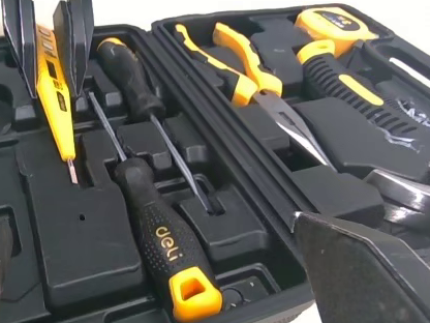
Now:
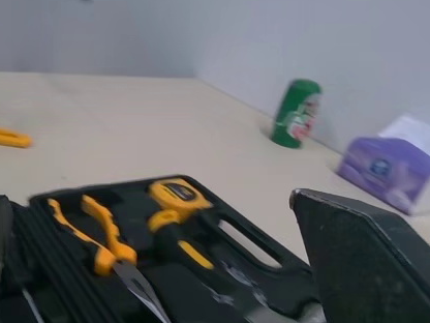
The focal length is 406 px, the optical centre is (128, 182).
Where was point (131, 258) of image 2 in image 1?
[277, 89]
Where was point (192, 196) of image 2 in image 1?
[353, 26]
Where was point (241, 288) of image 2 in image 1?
[423, 130]
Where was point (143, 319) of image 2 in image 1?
[293, 156]
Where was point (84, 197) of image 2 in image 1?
[217, 24]
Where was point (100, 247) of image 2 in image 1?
[240, 76]
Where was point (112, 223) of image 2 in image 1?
[252, 51]
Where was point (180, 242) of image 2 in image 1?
[339, 76]
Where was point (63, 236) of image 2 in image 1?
[195, 63]
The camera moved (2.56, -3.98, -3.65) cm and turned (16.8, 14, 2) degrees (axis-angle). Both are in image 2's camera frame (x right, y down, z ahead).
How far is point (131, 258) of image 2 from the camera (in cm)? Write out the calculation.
In image 1: (277, 89)
Lens distortion: small
With the camera's turn undone = (277, 89) rotated by (-16.8, -14, -2) degrees = (168, 209)
Parallax in y = 209 - 258 = -49 px
Pixels from centre = 209 - 182 = 27 px
Depth = (focal length × move down - pixels from centre × move ahead) / parallax = (406 × (-3.98) - 27 × (-3.65)) / (-49) = (-1615.88 - (-98.55)) / (-49) = -1517.33 / (-49) = 31.0 cm
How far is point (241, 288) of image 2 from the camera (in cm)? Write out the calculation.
In image 1: (423, 130)
Lens distortion: too large to triangulate
Depth ≈ 29.9 cm
